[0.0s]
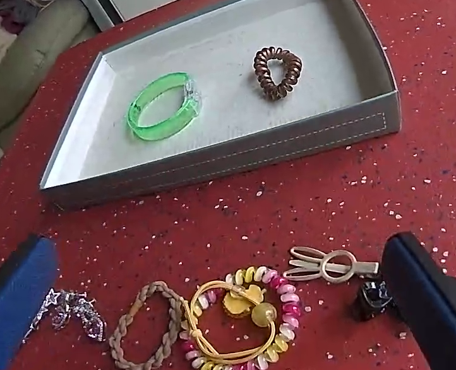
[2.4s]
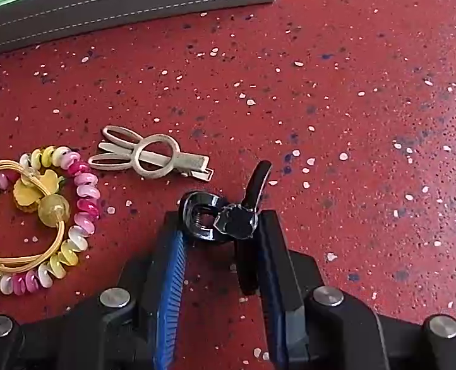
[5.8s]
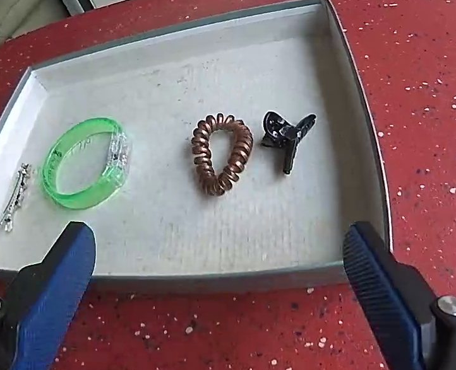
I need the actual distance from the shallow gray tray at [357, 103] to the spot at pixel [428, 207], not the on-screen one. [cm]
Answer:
I get 7.5 centimetres.
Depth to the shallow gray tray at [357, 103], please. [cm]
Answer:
The camera is 21.8 centimetres from the shallow gray tray at [357, 103].
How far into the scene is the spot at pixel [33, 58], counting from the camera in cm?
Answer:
It's 42.2 centimetres away.
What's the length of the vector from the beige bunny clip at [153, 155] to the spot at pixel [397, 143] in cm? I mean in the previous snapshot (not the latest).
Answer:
Straight line: 9.8 centimetres.
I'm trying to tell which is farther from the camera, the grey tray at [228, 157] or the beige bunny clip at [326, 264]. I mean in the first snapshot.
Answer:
The grey tray is farther.
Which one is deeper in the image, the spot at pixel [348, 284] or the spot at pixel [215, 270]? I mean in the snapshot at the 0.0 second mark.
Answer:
The spot at pixel [215, 270] is deeper.
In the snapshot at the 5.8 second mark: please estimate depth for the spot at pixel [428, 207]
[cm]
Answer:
It's about 19.9 centimetres away.
